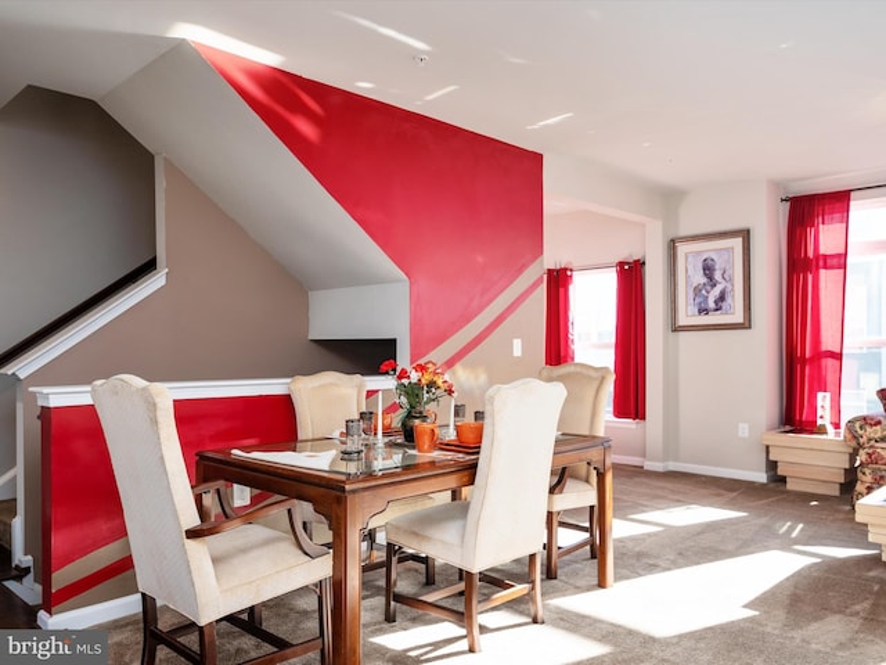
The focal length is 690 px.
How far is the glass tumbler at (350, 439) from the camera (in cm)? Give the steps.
Opposite edges: (354, 418), (351, 455)
Actual span ≈ 14.2 cm
Apparent span = √((354 − 351)² + (455 − 418)²) = 37 px
Depth = focal length × actual span / apparent span = 690 × 14.2 / 37 = 264.8 cm
